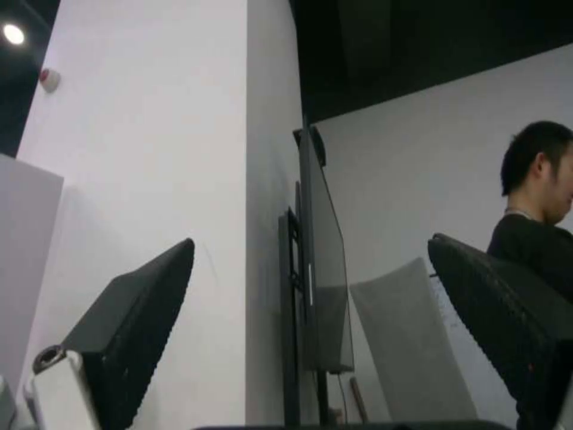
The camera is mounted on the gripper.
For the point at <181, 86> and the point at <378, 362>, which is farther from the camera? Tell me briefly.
The point at <378, 362>, by depth.
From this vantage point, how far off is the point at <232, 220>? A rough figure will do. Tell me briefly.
91 cm.
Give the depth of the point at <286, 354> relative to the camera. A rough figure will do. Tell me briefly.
87 cm.
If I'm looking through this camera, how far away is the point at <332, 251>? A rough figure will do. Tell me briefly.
About 110 cm.
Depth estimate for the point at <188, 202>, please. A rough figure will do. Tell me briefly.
The point at <188, 202> sits about 98 cm away.
